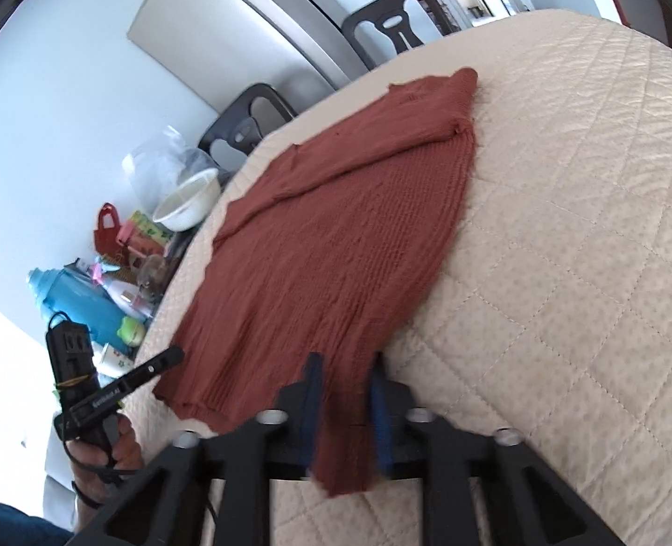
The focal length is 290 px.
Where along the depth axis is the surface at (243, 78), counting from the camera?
Looking through the camera, the surface at (243, 78) is about 103.0 centimeters away.
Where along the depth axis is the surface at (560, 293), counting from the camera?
Looking through the camera, the surface at (560, 293) is about 8.7 centimeters away.
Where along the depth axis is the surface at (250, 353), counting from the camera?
Looking through the camera, the surface at (250, 353) is about 18.6 centimeters away.
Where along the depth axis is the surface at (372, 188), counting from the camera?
Looking through the camera, the surface at (372, 188) is about 20.2 centimeters away.
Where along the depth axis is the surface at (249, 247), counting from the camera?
Looking through the camera, the surface at (249, 247) is about 29.4 centimeters away.
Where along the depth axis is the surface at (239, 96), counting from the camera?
Looking through the camera, the surface at (239, 96) is about 81.1 centimeters away.
